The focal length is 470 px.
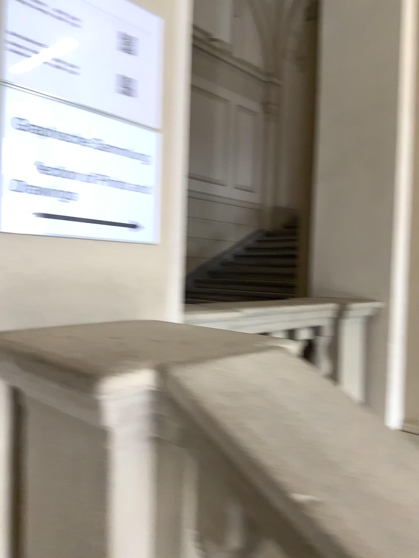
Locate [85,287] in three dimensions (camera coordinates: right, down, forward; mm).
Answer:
(-306, 37, 1153)

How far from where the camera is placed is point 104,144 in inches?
43.6

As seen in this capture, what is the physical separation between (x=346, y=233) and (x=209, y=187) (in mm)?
1836

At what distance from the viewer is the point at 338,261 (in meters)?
2.94

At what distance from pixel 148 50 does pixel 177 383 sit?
1.10m

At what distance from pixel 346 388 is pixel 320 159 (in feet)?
4.71

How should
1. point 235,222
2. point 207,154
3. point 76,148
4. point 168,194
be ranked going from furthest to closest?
point 235,222, point 207,154, point 168,194, point 76,148

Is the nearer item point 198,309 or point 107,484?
point 107,484

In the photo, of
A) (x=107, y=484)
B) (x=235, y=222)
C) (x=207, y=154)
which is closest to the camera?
(x=107, y=484)

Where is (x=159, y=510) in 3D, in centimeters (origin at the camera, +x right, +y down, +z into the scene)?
(-7, 35, 69)

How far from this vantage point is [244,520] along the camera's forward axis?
0.68 m

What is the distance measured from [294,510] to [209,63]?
117 cm

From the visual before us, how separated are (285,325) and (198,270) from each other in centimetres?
77

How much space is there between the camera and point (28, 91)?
1.00 metres

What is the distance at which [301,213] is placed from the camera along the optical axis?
120 inches

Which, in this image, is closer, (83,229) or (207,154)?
(83,229)

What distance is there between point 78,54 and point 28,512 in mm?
918

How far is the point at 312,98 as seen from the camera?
120 inches

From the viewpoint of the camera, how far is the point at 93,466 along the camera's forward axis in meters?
0.81

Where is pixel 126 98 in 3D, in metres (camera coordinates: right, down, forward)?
(-0.20, -0.43, 1.15)

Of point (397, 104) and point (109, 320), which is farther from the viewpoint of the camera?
point (397, 104)

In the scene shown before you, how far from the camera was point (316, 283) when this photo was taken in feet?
9.96

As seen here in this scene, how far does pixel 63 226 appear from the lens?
1085 mm
